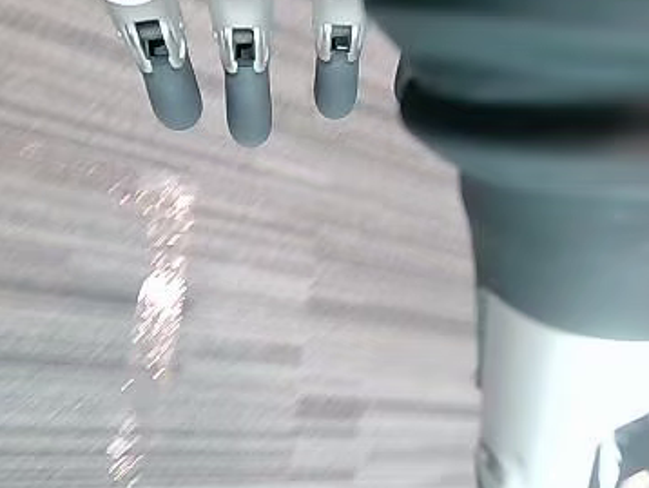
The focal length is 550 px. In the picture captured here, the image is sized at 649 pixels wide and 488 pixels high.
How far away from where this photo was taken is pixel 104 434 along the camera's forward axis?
22.39 inches

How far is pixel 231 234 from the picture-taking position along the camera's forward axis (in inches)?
25.51

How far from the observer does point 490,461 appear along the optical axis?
0.10 m

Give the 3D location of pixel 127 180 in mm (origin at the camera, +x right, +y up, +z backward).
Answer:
(-215, 70, -577)

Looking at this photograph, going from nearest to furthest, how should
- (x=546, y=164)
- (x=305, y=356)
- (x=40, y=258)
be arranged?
(x=546, y=164), (x=40, y=258), (x=305, y=356)

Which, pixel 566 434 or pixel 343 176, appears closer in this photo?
pixel 566 434

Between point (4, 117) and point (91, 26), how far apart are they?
13.6 centimetres

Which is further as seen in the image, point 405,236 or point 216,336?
point 405,236

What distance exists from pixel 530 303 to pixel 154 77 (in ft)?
0.40

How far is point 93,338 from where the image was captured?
560mm

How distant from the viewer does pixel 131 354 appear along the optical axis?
0.58 metres

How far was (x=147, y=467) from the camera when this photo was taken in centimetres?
59.3

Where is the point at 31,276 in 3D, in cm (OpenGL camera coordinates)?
(-29.2, -3.2, -52.8)

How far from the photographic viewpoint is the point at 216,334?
2.085ft

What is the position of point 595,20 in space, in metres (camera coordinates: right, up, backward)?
(0.025, 0.020, -0.051)

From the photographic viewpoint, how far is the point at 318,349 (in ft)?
2.35

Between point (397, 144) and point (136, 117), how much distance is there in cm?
39.4

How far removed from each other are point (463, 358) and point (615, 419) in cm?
82.5

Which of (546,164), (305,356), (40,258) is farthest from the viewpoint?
(305,356)

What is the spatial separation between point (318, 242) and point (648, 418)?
652 mm

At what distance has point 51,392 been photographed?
1.774 feet

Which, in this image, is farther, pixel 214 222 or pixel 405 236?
pixel 405 236

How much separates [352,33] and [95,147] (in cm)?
48.2
